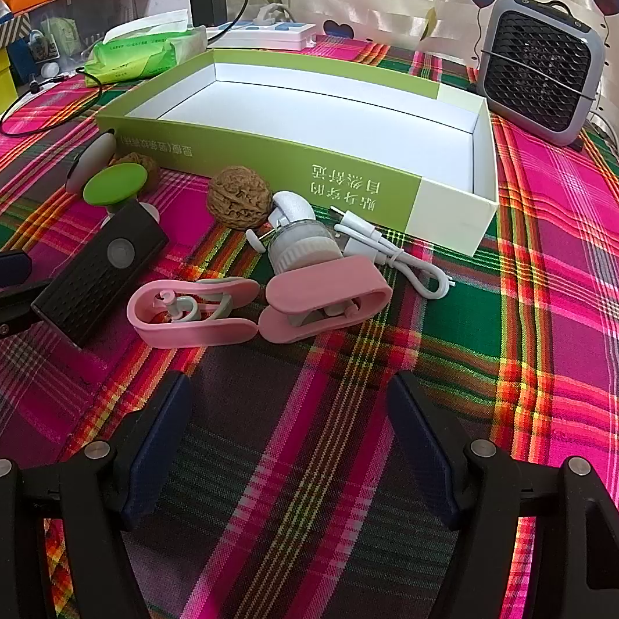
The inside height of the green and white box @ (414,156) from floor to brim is 1.3 inches.
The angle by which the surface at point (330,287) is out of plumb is 84°.
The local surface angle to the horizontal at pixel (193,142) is 88°.
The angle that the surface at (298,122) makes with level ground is 1°.
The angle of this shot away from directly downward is 34°.
